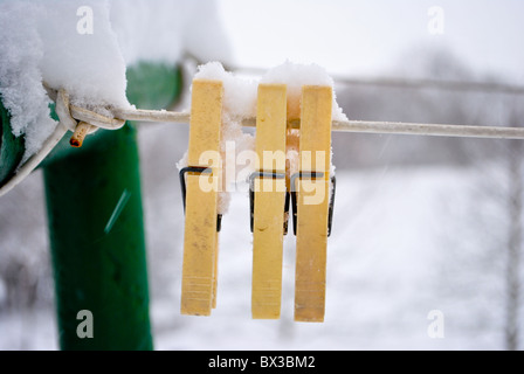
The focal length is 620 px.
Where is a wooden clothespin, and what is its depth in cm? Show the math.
Position in the image: (311, 202)
Opposite edges: (309, 319), (316, 88)
Span in pixels = sqrt((316 - 309)**2 + (319 - 88)**2) = 231 px
True span ~ 7.2 cm
Depth = focal length * true span / span in pixels = 620 * 7.2 / 231 = 19.3 cm
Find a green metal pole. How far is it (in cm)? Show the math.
Position in the image: (98, 244)
Opposite edges: (96, 134), (103, 347)
Span in pixels = sqrt((103 - 96)**2 + (347 - 134)**2) = 213 px
True span ~ 10.0 cm
Depth = focal length * true span / span in pixels = 620 * 10.0 / 213 = 29.1 cm
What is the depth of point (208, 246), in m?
0.190
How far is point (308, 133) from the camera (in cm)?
19.2
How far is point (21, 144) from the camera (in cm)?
19.5
